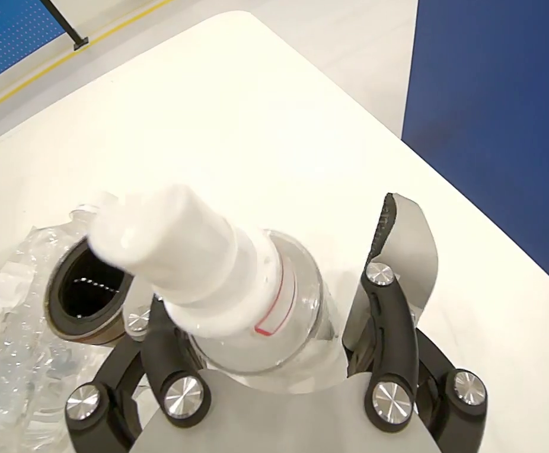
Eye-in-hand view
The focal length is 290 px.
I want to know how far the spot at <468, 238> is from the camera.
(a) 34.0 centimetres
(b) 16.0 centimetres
b
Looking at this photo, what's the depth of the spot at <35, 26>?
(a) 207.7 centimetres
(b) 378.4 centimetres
a
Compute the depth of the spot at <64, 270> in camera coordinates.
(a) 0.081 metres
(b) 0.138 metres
b
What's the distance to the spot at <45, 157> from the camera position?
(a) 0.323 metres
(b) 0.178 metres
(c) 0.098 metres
a
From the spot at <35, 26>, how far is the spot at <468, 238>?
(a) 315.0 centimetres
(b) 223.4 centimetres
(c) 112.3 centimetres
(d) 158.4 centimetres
a
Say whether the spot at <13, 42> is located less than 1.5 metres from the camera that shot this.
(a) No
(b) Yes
a
